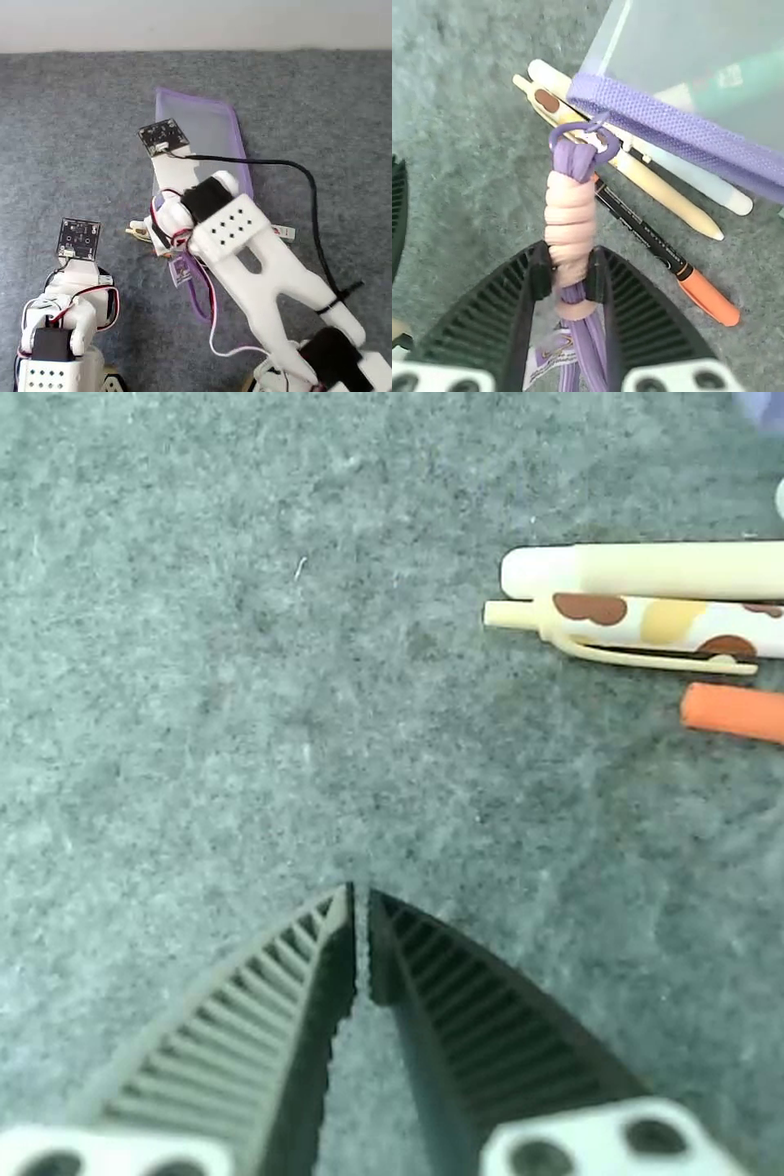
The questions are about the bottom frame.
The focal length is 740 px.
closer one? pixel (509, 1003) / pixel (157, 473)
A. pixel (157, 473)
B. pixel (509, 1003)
B. pixel (509, 1003)
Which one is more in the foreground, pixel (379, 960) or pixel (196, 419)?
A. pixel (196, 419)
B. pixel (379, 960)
B. pixel (379, 960)
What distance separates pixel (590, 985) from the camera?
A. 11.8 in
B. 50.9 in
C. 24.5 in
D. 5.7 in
D. 5.7 in
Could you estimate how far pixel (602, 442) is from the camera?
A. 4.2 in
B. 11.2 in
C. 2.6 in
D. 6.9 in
D. 6.9 in
